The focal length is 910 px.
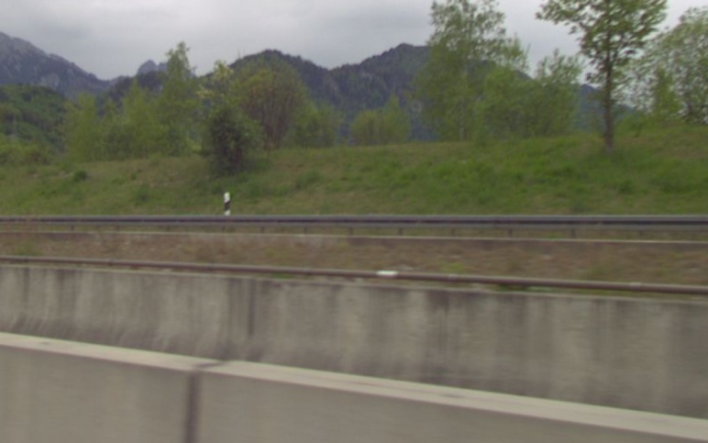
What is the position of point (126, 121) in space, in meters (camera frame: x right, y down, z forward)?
(-11.49, -4.89, 44.90)

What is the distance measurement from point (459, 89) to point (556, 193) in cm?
1274

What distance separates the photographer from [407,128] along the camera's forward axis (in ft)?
133

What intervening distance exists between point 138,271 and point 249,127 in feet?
87.2

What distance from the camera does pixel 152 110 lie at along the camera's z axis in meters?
44.4

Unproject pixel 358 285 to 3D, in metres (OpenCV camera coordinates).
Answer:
(0.01, 0.48, 7.10)

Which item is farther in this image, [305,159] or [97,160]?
[97,160]

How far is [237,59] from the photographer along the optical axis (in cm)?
3993

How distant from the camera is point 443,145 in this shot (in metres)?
34.7

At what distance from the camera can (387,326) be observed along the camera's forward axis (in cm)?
693

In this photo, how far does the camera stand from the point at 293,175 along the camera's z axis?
3408 cm

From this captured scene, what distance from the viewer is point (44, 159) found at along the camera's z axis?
49.0m

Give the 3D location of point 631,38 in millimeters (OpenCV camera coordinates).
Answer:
(8063, -5278, 28709)

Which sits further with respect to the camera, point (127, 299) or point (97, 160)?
point (97, 160)

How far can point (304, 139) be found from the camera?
135 ft

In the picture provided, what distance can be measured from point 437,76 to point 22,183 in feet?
64.8

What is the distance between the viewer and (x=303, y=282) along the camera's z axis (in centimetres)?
731

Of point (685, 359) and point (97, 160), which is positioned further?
point (97, 160)

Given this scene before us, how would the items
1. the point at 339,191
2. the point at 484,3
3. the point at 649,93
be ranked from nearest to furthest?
the point at 339,191 → the point at 649,93 → the point at 484,3

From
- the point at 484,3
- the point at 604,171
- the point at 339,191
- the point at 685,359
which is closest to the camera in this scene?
the point at 685,359

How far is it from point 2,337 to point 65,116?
42090mm

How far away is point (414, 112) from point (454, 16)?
14.3 ft

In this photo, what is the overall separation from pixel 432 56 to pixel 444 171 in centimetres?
1221
